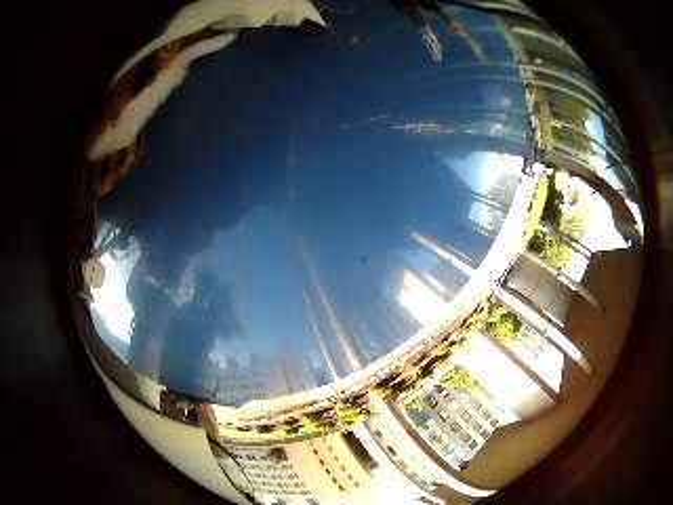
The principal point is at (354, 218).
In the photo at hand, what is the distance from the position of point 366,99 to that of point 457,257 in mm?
215

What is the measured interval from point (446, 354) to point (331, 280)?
5.861 metres

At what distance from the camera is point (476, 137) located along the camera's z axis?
0.114m

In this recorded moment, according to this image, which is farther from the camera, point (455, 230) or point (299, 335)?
point (455, 230)

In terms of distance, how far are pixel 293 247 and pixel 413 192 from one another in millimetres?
84

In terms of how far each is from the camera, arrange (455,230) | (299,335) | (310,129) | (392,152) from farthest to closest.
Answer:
(455,230), (299,335), (392,152), (310,129)

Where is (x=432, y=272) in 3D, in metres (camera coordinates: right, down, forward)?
(0.094, 0.047, 0.172)

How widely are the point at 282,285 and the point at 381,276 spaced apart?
7.6 cm

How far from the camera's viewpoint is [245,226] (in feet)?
0.214

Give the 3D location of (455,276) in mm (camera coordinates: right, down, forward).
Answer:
(169, 72, 227)

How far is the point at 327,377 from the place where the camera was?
19.1cm

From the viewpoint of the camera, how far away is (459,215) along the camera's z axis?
14.9 centimetres

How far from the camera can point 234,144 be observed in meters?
0.050

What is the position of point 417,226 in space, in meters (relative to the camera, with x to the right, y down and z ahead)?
(0.052, -0.005, 0.121)

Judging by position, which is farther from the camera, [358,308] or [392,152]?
[358,308]

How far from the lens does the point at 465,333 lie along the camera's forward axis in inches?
146.92

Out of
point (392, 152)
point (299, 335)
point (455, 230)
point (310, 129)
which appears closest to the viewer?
point (310, 129)

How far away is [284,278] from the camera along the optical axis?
0.284ft

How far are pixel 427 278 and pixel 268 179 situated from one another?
0.185m

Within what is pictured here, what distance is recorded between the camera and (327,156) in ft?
0.231

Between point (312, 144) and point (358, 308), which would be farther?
point (358, 308)

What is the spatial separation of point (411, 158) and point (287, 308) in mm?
127

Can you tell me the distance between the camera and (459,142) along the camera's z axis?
0.106m
